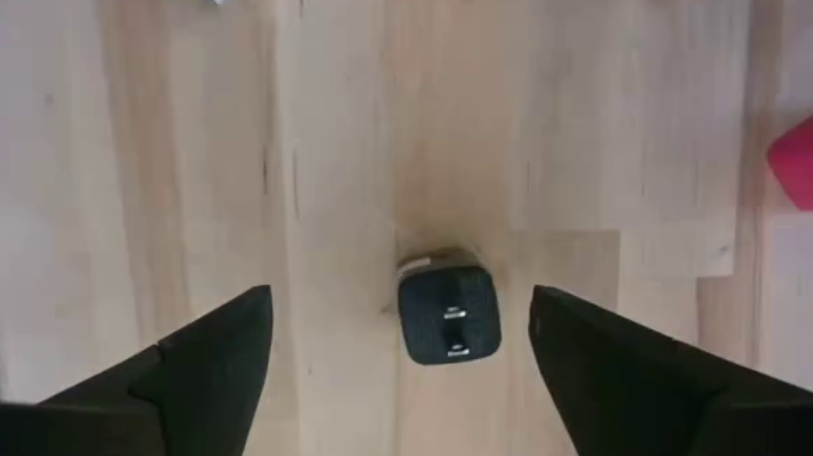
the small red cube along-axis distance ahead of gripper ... 6.7 centimetres.
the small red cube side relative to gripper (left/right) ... Right.
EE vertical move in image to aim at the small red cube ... Up.
